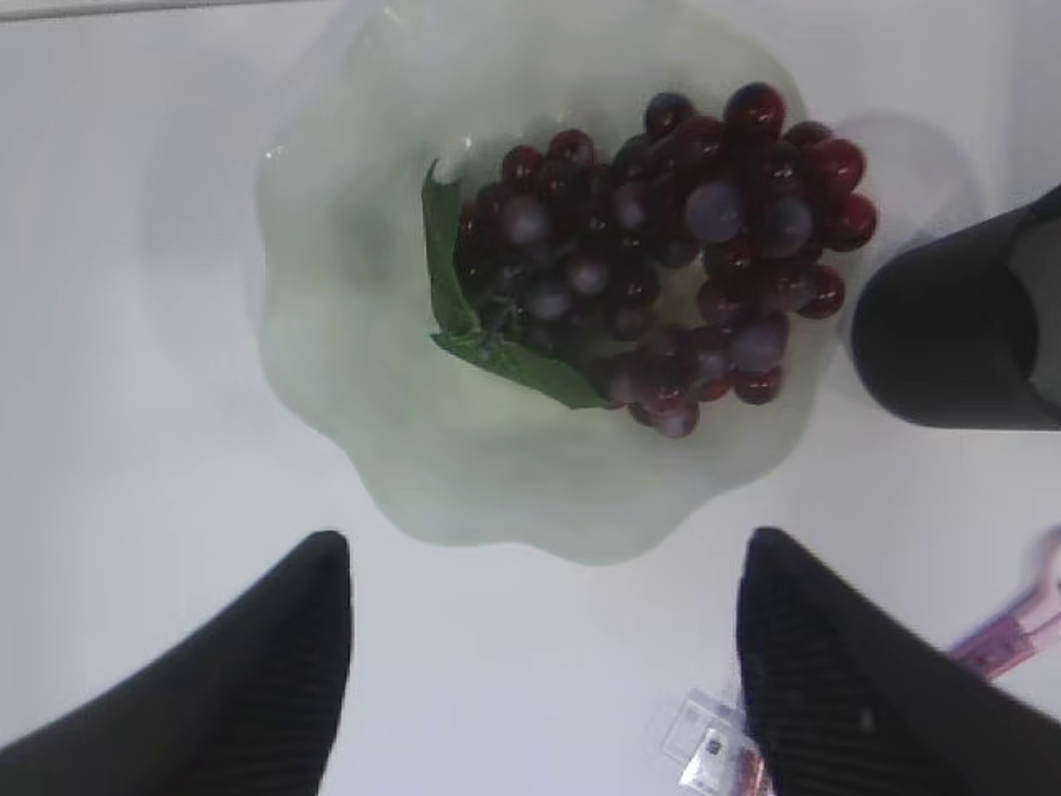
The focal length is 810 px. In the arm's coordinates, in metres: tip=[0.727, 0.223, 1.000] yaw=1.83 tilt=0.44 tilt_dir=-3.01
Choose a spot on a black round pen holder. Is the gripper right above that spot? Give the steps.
Black round pen holder: at (970, 324)
Where the gripper would land: (508, 489)
Gap right in the picture ≈ 0.149 m
Gap up in the picture ≈ 0.059 m
Picture right, in the arm's axes = (cos(yaw), sin(yaw)) = (cos(1.83), sin(1.83)) = (-0.256, 0.967)
Picture up, in the arm's axes = (-sin(yaw), cos(yaw)) = (-0.967, -0.256)
Move = gap right × picture right + gap up × picture up = 0.149 × (-0.256, 0.967) + 0.059 × (-0.967, -0.256) = (-0.095, 0.129) m
New position = tip + move = (0.727, 0.223) + (-0.095, 0.129) = (0.632, 0.352) m
Distance to move = √((-0.095)² + 0.129²) = 0.160 m
Lined up (within 0.02 m)? 0.160 ≥ 0.02, so no
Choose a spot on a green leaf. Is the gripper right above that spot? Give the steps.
Green leaf: at (483, 324)
Where the gripper would land: (508, 489)
Gap right in the picture ≈ -0.011 m
Gap up in the picture ≈ 0.061 m
Picture right, in the arm's axes = (cos(yaw), sin(yaw)) = (cos(1.83), sin(1.83)) = (-0.256, 0.967)
Picture up, in the arm's axes = (-sin(yaw), cos(yaw)) = (-0.967, -0.256)
Move = gap right × picture right + gap up × picture up = -0.011 × (-0.256, 0.967) + 0.061 × (-0.967, -0.256) = (-0.056, -0.026) m
New position = tip + move = (0.727, 0.223) + (-0.056, -0.026) = (0.671, 0.197) m
Distance to move = √((-0.056)² + (-0.026)²) = 0.062 m
Lined up (within 0.02 m)? 0.062 ≥ 0.02, so no
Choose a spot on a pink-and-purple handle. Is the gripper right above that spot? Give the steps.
Pink-and-purple handle: at (1012, 630)
Where the gripper would land: (508, 489)
Gap right in the picture ≈ 0.216 m
Gap up in the picture ≈ -0.059 m
Picture right, in the arm's axes = (cos(yaw), sin(yaw)) = (cos(1.83), sin(1.83)) = (-0.256, 0.967)
Picture up, in the arm's axes = (-sin(yaw), cos(yaw)) = (-0.967, -0.256)
Move = gap right × picture right + gap up × picture up = 0.216 × (-0.256, 0.967) + (-0.059) × (-0.967, -0.256) = (0.002, 0.224) m
New position = tip + move = (0.727, 0.223) + (0.002, 0.224) = (0.729, 0.447) m
Distance to move = √(0.002² + 0.224²) = 0.224 m
Lined up (within 0.02 m)? 0.224 ≥ 0.02, so no
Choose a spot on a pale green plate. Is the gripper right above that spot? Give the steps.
Pale green plate: at (383, 332)
Where the gripper would land: (508, 489)
Gap right in the picture ≈ -0.051 m
Gap up in the picture ≈ 0.061 m
Picture right, in the arm's axes = (cos(yaw), sin(yaw)) = (cos(1.83), sin(1.83)) = (-0.256, 0.967)
Picture up, in the arm's axes = (-sin(yaw), cos(yaw)) = (-0.967, -0.256)
Move = gap right × picture right + gap up × picture up = -0.051 × (-0.256, 0.967) + 0.061 × (-0.967, -0.256) = (-0.046, -0.065) m
New position = tip + move = (0.727, 0.223) + (-0.046, -0.065) = (0.681, 0.158) m
Distance to move = √((-0.046)² + (-0.065)²) = 0.080 m
Lined up (within 0.02 m)? 0.080 ≥ 0.02, so no
